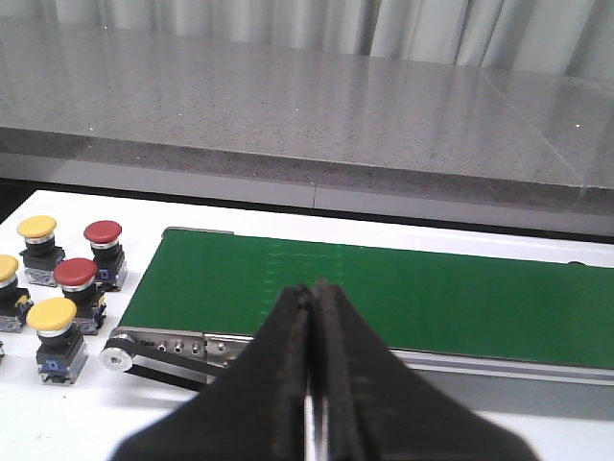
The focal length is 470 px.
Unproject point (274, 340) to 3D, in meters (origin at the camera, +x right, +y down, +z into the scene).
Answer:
(-0.006, 0.025, 0.090)

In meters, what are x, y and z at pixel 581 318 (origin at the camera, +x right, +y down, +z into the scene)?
(0.266, 0.106, 0.461)

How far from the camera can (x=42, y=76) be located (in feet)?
2.77

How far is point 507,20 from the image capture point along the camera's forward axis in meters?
1.15

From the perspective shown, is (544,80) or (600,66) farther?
(600,66)

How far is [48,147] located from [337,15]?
0.77 meters

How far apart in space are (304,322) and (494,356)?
363 millimetres

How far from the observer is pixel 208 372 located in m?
0.40

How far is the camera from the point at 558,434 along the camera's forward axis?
43.1 centimetres

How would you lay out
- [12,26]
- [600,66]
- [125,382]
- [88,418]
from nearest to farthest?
[88,418]
[125,382]
[12,26]
[600,66]

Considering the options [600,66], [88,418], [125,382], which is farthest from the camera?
[600,66]

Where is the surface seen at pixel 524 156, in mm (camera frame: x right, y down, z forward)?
(330, -81, 723)

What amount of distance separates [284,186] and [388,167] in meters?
0.15

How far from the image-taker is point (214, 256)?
1.638 ft

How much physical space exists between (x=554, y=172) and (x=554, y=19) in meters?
0.68

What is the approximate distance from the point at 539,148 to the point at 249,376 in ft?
2.58

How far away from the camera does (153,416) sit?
41.5 centimetres

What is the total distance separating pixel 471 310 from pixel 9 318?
0.45 metres

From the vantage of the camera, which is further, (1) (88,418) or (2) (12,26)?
(2) (12,26)

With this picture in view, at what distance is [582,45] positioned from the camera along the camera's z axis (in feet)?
3.98

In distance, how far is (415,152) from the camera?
2.308 ft

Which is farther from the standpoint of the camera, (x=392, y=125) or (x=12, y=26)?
(x=12, y=26)

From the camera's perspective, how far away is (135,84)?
85.3 cm
